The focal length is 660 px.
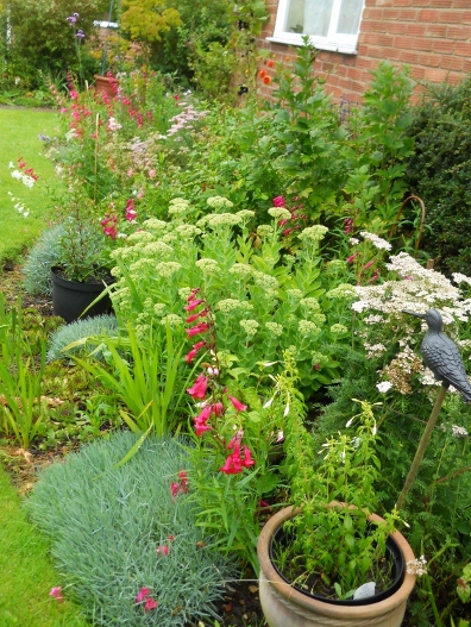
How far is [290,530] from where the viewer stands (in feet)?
7.12

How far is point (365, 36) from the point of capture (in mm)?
5465

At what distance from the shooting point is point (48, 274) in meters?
4.54

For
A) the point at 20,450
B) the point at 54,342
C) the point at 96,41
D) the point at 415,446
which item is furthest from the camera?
the point at 96,41

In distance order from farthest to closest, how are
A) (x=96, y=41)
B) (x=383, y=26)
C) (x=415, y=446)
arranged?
(x=96, y=41), (x=383, y=26), (x=415, y=446)

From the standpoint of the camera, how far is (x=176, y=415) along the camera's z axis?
3.05 m

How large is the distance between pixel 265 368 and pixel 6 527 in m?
1.20

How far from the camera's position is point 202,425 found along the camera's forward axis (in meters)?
2.03

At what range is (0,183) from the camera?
22.1ft

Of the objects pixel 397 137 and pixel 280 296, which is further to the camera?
pixel 397 137

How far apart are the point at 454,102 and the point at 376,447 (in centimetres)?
224

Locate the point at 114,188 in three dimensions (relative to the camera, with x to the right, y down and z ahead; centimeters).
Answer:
(-92, -95, 500)

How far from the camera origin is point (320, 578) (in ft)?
6.95

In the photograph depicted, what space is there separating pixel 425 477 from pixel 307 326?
28.6 inches

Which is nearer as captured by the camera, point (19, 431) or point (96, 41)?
point (19, 431)

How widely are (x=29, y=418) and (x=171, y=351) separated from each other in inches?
29.0

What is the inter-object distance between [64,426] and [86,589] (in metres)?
1.03

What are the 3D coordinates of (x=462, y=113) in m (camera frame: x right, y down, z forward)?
(1.21, -1.06, 3.52)

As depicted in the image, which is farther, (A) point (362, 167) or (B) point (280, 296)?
(A) point (362, 167)

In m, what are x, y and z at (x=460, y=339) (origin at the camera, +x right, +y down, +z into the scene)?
(0.81, 0.09, 2.39)

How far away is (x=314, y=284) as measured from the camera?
3112mm

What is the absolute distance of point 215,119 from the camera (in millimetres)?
5876

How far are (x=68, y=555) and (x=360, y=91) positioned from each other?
14.6 ft
